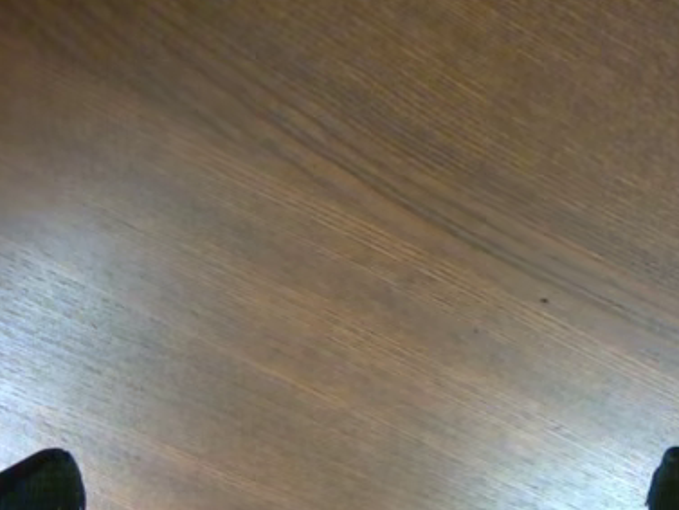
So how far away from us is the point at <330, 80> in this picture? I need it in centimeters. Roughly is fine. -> 25
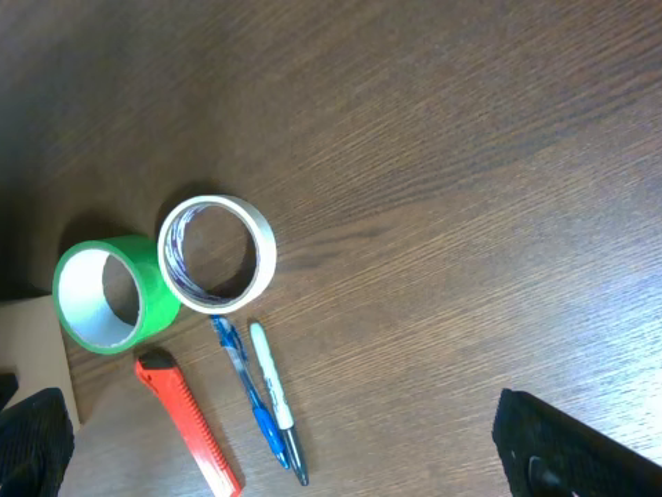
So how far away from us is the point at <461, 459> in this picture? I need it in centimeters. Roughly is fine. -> 33
